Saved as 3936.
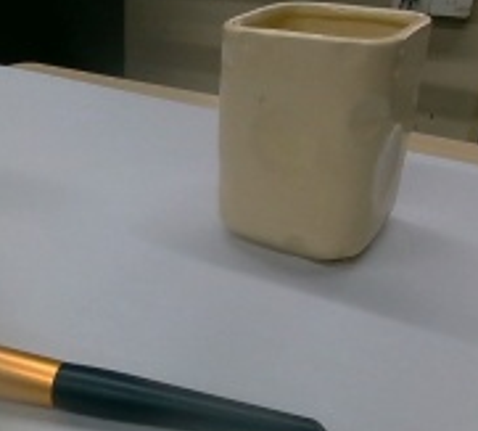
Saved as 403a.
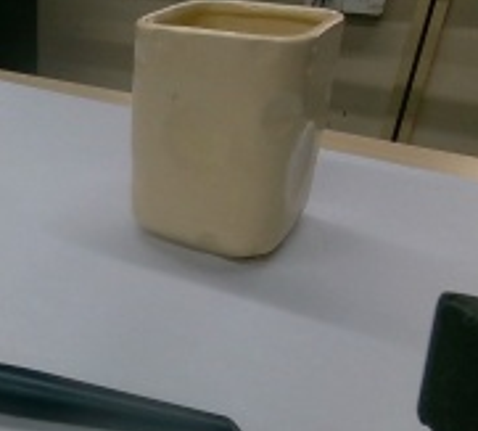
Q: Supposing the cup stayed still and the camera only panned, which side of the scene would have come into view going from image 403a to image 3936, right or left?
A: left
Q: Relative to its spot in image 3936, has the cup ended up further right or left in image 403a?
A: left
